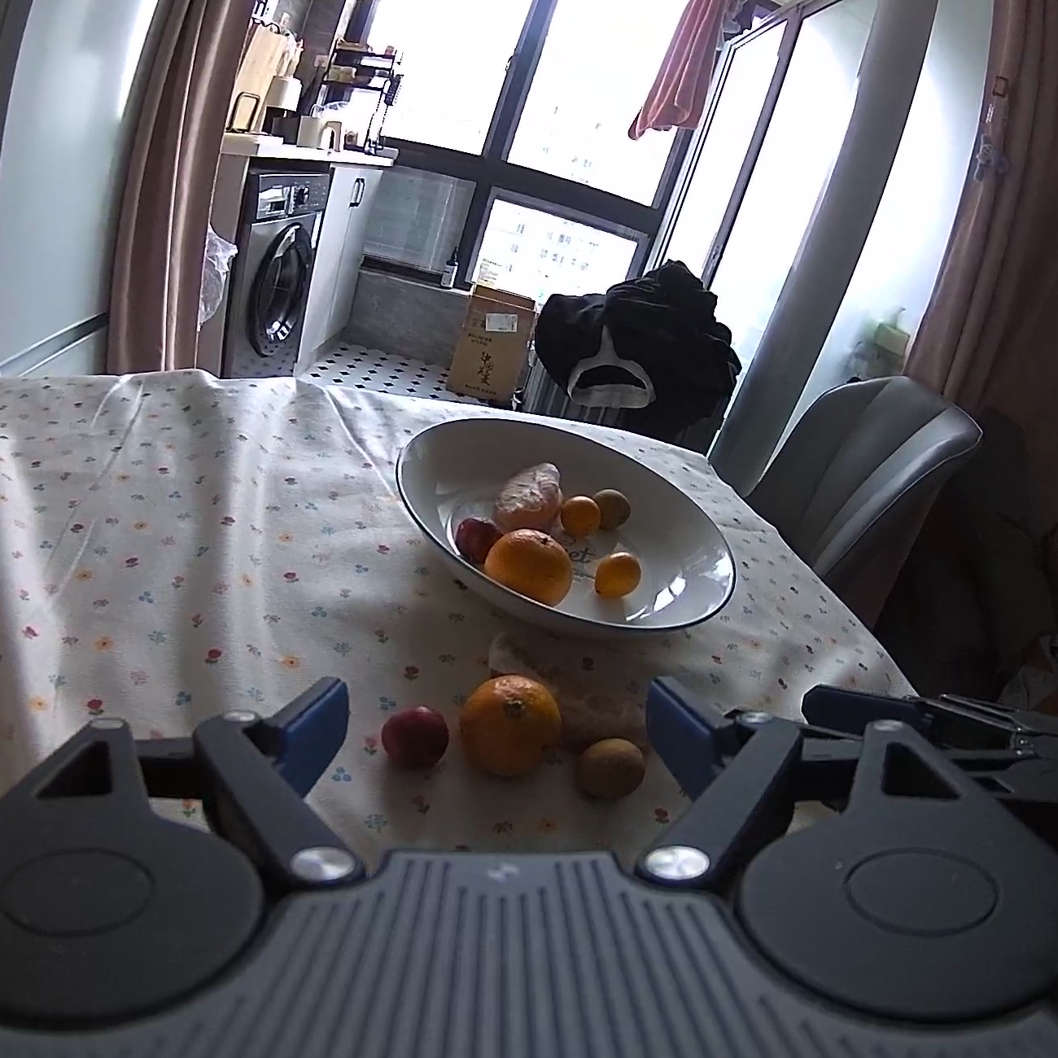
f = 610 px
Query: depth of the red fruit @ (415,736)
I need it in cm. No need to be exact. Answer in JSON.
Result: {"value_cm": 21}
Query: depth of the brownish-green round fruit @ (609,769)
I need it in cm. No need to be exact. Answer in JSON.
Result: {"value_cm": 22}
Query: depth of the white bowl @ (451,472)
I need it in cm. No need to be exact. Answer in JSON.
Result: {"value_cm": 37}
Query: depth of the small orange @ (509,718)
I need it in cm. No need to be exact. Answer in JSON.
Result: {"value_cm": 22}
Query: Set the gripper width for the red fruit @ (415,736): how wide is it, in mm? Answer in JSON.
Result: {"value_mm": 25}
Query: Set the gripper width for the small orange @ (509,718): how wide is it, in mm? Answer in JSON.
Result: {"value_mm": 35}
